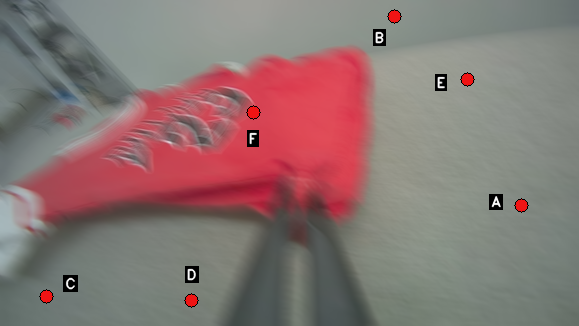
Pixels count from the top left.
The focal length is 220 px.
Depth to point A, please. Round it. 12 centimetres
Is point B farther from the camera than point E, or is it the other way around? point B
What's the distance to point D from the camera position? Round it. 15 centimetres
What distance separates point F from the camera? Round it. 23 centimetres
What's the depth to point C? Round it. 19 centimetres
